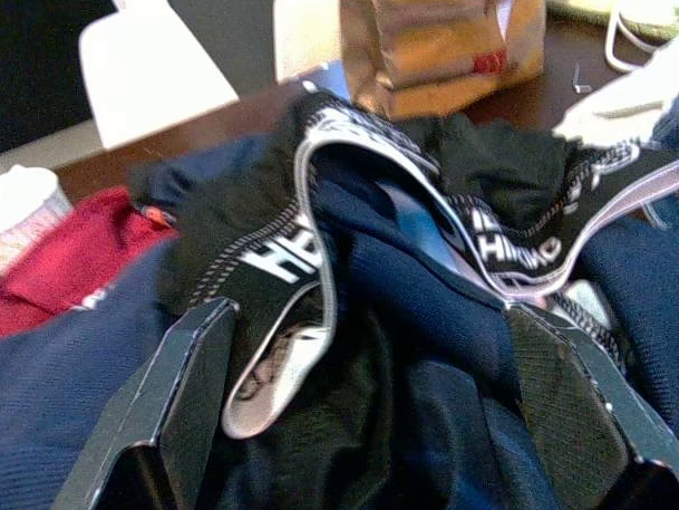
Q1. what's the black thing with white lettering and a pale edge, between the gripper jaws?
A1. elastic waistband, looks like underwear

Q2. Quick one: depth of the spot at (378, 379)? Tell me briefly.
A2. It's about 0.109 meters away.

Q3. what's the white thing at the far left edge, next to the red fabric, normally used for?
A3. looks like a cup, for holding drinks

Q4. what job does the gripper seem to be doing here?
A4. It looks to be picking clothes from a pile on a table.

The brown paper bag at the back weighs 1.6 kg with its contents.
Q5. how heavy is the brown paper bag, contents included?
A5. 1.6 kg

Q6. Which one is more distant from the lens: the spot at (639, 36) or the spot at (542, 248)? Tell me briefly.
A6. I'd go with the spot at (639, 36).

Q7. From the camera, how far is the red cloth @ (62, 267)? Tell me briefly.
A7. Roughly 0.279 meters.

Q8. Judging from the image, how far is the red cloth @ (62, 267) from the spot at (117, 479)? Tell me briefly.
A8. Best guess: 0.258 meters.

